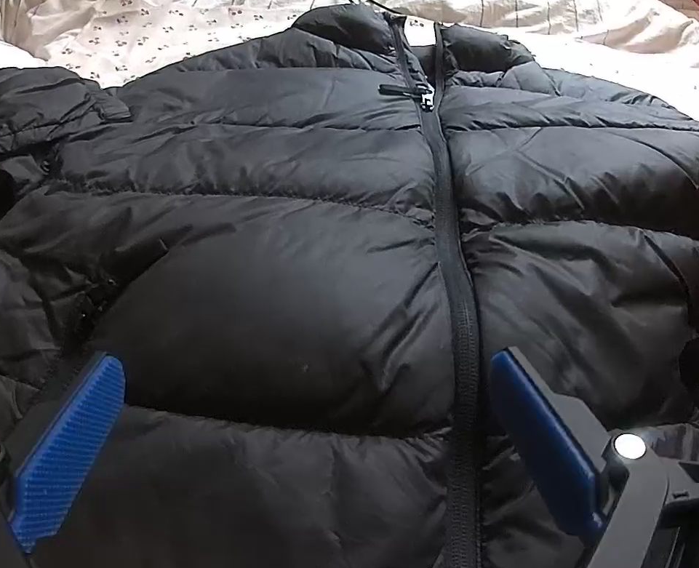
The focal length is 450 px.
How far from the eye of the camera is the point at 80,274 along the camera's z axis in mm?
174

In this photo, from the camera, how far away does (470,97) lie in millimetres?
331

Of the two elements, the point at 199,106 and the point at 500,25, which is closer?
the point at 199,106

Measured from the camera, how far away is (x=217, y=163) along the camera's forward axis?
223mm

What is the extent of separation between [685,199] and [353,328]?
209 millimetres

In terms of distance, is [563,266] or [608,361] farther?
[563,266]

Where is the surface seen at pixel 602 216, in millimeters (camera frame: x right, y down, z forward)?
(134, -31, 206)

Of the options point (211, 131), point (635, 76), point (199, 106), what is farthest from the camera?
point (635, 76)

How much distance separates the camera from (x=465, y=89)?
13.51 inches

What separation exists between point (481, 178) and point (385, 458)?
0.16 m

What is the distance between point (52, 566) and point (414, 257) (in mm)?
189

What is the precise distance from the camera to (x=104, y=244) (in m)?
0.18

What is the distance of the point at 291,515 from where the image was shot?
0.13m

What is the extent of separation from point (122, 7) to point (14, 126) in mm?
392

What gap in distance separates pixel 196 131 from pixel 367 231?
0.15 m

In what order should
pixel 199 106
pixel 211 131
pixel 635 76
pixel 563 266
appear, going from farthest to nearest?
pixel 635 76, pixel 199 106, pixel 211 131, pixel 563 266

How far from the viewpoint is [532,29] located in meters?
0.52

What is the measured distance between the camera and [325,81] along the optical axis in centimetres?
32.6

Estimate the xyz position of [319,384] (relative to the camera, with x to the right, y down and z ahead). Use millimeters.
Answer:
(-10, 34, 150)

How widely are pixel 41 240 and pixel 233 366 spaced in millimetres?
117

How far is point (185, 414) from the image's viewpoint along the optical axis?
14.8 centimetres

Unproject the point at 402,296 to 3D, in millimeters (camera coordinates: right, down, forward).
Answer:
(21, 5, 174)
